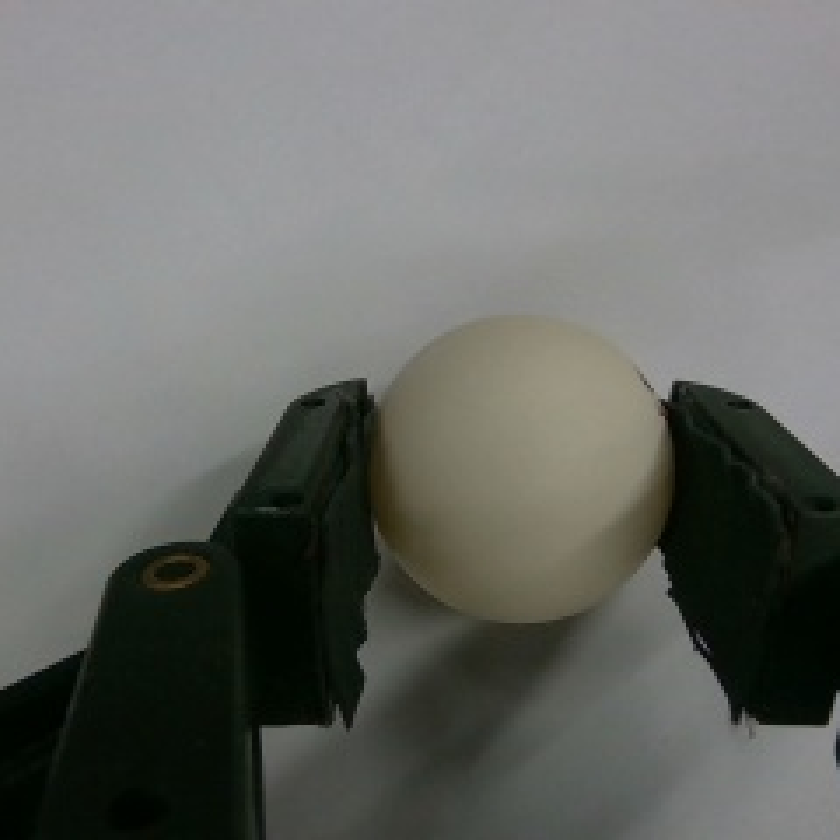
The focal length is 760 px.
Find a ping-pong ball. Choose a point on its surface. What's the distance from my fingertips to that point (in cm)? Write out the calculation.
Where the fingertips would meet: at (517, 464), depth ≈ 11.2 cm
Ping-pong ball: at (523, 453), depth ≈ 7.2 cm
Ahead = object depth - fingertip depth = 7.2 - 11.2 = -4.0 cm
Right of the fingertips ≈ -0.3 cm
Down from the fingertips ≈ -0.3 cm
Straight-line distance = sqrt(ahead^2 + right^2 + down^2) = sqrt((-4.0)^2 + (-0.3)^2 + (-0.3)^2) = 4.0 cm
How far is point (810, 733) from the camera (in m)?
0.11
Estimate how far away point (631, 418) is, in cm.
7.7
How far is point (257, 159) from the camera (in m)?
0.15
